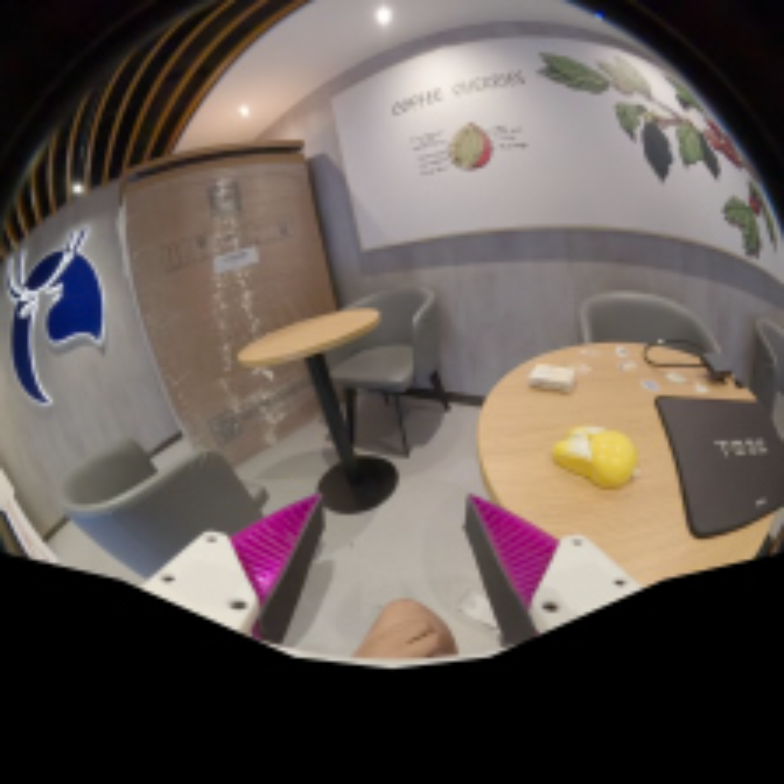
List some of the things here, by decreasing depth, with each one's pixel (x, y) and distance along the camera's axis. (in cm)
gray chair: [400, 355]; 172.1 cm
yellow plush toy: [607, 460]; 22.6 cm

